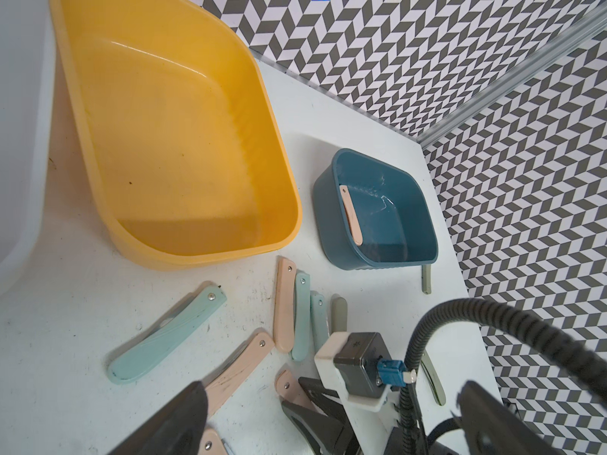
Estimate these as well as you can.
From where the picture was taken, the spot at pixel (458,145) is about 718 mm away.
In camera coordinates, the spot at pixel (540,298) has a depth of 579 mm.
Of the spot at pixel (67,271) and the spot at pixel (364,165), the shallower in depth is the spot at pixel (67,271).
